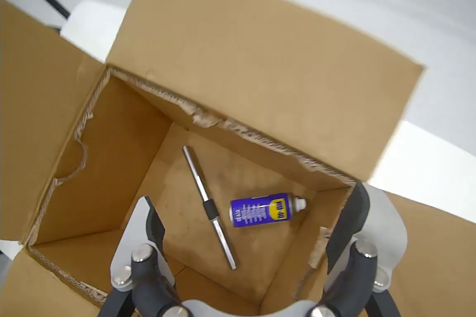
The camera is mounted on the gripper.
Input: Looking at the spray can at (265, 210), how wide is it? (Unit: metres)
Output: 0.040 metres
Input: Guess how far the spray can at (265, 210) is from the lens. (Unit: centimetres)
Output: 29.5 centimetres
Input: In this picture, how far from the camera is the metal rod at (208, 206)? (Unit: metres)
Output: 0.330 metres
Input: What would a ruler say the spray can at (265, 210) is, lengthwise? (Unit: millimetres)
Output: 96 millimetres
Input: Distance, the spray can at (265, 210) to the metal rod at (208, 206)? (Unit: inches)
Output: 3.9 inches
